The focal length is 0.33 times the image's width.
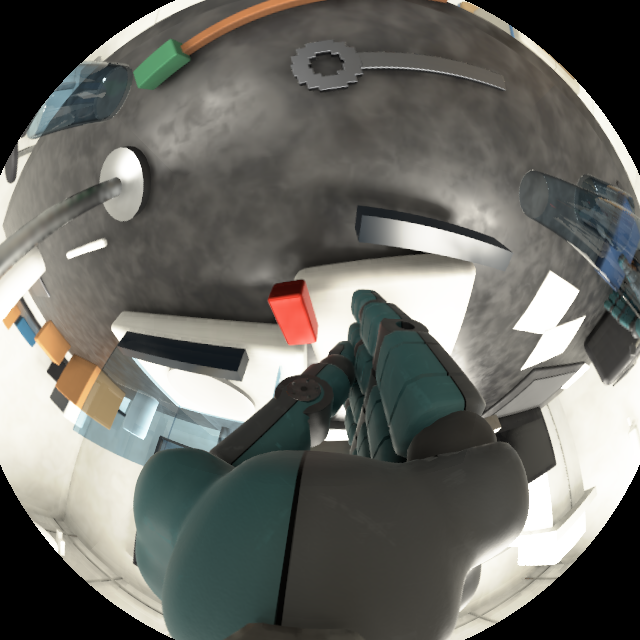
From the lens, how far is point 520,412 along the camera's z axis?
2.015ft

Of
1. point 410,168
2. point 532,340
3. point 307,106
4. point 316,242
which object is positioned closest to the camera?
point 307,106

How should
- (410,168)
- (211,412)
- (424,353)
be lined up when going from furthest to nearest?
(211,412)
(410,168)
(424,353)

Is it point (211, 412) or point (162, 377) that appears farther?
point (211, 412)

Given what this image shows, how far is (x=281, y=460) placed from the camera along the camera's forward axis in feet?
0.100

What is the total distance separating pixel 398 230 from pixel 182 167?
0.244 metres

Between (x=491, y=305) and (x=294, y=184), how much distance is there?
0.338m

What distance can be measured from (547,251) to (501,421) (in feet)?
2.664

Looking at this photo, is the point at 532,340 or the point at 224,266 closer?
the point at 224,266

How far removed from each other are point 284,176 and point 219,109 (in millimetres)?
112

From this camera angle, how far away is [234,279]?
27.1 cm

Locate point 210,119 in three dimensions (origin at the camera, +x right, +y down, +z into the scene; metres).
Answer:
(-0.114, -0.209, 0.128)

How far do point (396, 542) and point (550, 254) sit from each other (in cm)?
42.3

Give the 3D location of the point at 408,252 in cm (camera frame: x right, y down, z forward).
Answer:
(10.6, -8.1, 22.9)

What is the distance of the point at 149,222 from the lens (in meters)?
0.206

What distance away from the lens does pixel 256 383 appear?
1.118 ft

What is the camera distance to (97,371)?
0.605 m

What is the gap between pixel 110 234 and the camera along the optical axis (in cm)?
20.8

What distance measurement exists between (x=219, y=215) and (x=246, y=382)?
267mm

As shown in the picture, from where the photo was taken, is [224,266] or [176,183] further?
[224,266]

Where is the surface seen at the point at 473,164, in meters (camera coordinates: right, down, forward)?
(0.167, -0.169, 0.142)

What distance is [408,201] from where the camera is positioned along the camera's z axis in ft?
0.615

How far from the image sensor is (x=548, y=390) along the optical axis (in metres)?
0.483
